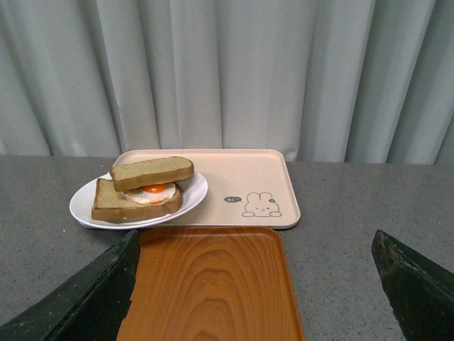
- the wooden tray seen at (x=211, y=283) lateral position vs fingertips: 2.9 centimeters to the left
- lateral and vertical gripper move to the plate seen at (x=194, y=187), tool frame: 7.0 centimeters to the left, 21.8 centimeters down
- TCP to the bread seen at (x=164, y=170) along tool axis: 33.2 centimeters
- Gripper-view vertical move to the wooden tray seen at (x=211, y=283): Down
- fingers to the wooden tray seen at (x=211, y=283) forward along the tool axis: 17.2 centimeters
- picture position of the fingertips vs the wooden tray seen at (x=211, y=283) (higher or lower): Higher
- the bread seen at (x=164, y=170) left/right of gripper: Left
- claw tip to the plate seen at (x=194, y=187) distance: 43.3 centimeters
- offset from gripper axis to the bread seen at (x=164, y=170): 11.3 centimeters to the left, 16.0 centimeters down
